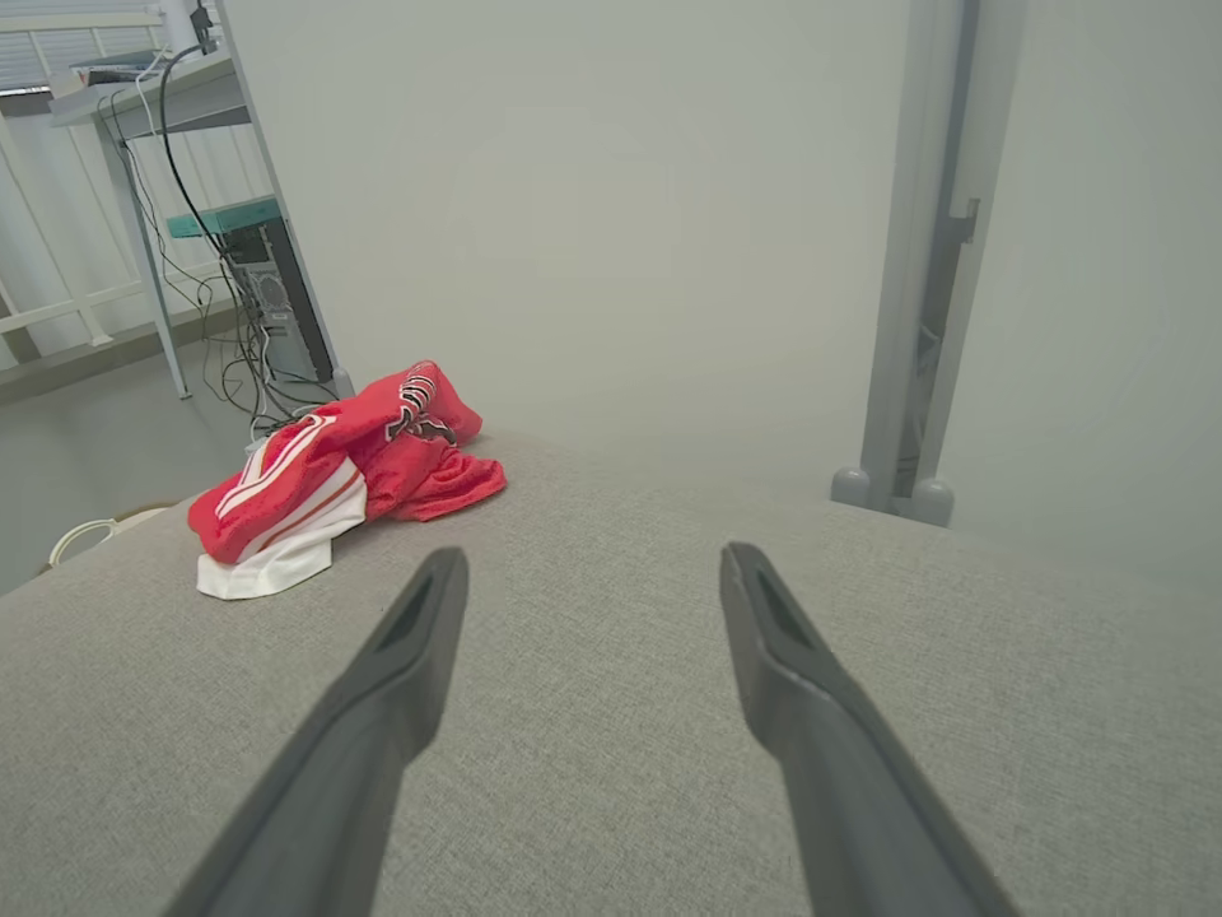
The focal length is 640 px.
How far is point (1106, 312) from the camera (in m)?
0.479
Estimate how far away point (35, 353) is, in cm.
267.6
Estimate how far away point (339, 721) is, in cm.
7.1
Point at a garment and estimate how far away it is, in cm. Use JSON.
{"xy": [318, 489], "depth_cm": 38.6}
